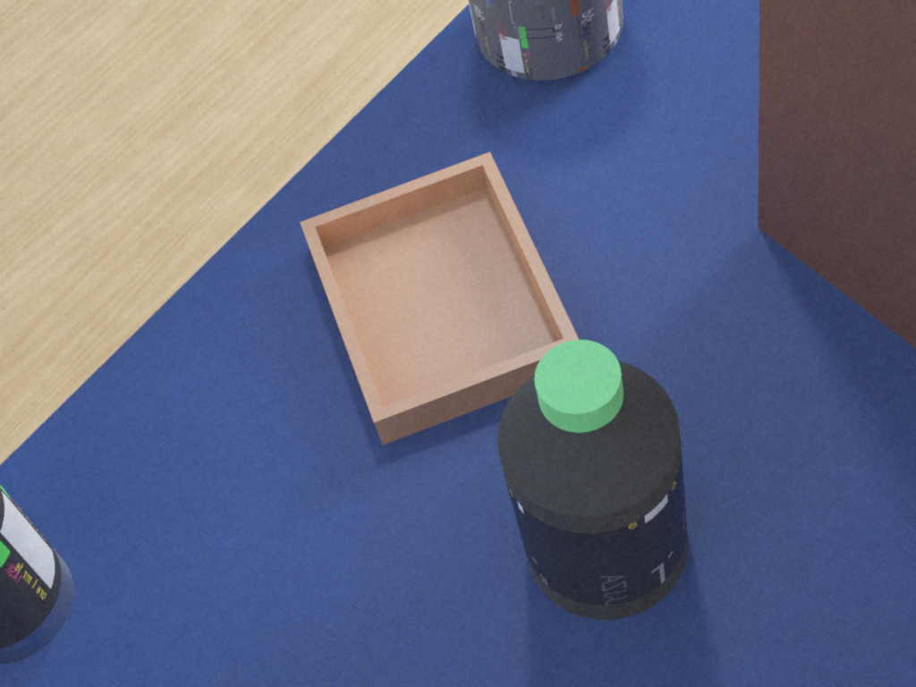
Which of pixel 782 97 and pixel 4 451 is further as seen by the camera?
pixel 4 451

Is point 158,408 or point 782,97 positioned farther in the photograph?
point 158,408

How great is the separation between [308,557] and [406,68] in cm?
27.7

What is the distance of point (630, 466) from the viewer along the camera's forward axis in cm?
56.9

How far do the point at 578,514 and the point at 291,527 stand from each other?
16.9cm

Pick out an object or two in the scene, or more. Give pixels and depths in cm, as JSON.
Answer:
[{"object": "bottle", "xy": [596, 481], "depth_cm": 56.8}]

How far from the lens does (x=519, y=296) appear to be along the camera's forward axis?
0.739m

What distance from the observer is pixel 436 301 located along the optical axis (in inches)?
29.31

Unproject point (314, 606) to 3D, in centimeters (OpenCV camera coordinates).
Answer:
(-6.0, 11.0, 67.4)

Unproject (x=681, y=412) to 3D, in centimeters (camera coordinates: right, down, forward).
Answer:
(9.7, 3.0, 69.7)

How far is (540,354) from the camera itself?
0.700 m

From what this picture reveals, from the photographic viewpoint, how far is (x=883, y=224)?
0.653 metres

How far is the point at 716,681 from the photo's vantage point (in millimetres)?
630

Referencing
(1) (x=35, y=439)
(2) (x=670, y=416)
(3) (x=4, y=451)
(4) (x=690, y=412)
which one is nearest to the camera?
(2) (x=670, y=416)

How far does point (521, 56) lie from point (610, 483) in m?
0.295

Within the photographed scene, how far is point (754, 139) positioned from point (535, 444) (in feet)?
0.870

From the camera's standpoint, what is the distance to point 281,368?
0.741 meters

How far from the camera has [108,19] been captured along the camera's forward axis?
210.1 cm
